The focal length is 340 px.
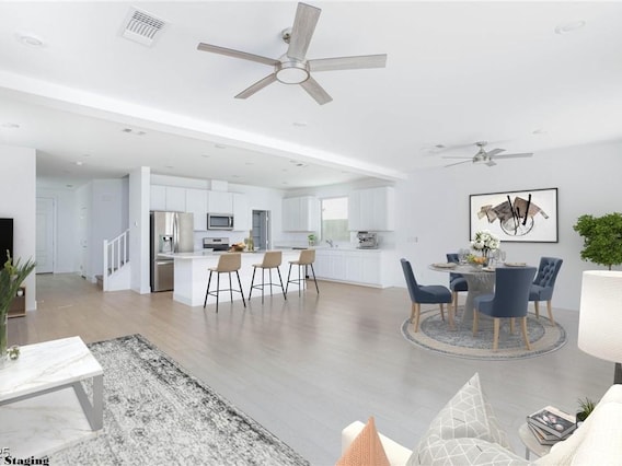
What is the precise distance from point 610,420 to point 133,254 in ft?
26.3

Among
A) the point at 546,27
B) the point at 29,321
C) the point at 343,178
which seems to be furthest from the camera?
the point at 343,178

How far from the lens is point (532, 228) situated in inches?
243

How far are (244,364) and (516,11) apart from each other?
352 cm

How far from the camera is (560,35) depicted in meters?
2.55

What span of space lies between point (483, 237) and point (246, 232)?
20.4 feet

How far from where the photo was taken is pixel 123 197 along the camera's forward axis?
8555mm

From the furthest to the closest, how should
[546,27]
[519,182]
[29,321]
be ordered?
1. [519,182]
2. [29,321]
3. [546,27]

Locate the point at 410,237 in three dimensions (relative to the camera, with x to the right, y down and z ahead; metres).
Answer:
(2.28, 0.11, 7.95)

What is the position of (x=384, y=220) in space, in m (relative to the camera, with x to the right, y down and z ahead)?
(1.73, -0.30, 8.08)

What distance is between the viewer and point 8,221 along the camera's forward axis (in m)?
5.02

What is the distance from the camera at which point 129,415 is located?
2317 millimetres

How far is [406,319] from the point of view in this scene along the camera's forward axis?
4.99m

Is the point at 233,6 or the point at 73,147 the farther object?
the point at 73,147

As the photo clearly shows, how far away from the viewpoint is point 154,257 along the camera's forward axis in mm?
7103

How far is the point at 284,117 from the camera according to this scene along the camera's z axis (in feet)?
13.8

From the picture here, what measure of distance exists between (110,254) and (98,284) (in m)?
0.82

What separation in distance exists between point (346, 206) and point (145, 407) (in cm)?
770

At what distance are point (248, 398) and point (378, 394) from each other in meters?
1.03

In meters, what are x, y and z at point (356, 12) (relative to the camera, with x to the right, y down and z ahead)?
(0.30, -1.45, 2.24)

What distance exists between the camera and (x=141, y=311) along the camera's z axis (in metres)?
5.37

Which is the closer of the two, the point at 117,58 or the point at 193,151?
the point at 117,58

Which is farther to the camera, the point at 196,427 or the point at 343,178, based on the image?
the point at 343,178
